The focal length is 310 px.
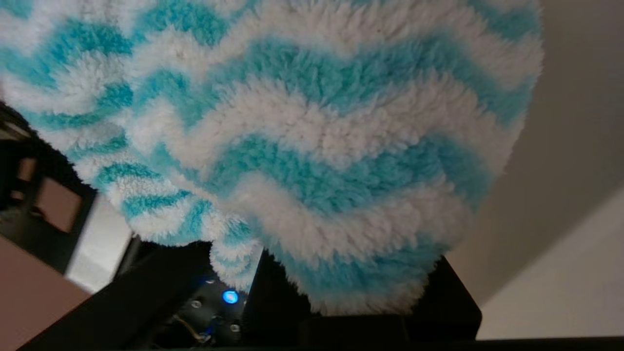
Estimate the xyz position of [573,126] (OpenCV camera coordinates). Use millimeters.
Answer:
(156, -30, 189)

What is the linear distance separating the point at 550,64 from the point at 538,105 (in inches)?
0.99

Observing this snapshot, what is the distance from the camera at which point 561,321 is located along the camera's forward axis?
243mm

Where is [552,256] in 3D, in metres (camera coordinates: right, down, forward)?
(0.167, 0.057, 0.219)

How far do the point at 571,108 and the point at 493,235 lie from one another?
98 millimetres

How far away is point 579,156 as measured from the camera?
0.186 m

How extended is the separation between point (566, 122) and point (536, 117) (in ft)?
0.057

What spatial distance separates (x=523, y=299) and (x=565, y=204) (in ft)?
0.297

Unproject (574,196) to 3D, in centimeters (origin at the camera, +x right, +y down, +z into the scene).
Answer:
(16.1, 1.3, 19.3)

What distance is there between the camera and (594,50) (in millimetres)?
180

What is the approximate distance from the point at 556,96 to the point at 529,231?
0.091m

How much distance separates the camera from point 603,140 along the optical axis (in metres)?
0.176

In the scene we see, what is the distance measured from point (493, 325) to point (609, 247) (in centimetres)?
10.5

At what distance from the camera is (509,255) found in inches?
9.13

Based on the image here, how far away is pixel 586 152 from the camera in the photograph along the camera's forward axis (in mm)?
183

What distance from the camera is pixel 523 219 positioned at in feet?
0.712

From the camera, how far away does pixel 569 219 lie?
20.0 cm

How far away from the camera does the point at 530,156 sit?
0.210m
